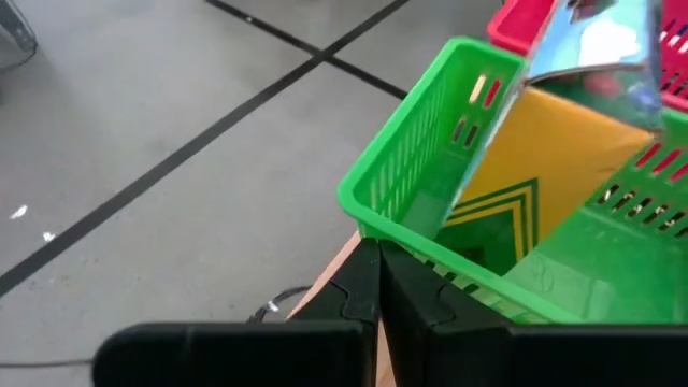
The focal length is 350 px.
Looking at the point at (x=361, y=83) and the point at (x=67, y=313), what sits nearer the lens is the point at (x=67, y=313).
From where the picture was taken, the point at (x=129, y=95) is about 1.63 m away.
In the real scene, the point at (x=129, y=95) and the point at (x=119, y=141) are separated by 0.31 m, point to point.
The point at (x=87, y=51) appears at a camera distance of 1.81 m.
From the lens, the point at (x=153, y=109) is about 1.58 m away.
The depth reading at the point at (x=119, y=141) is 1.46 m.
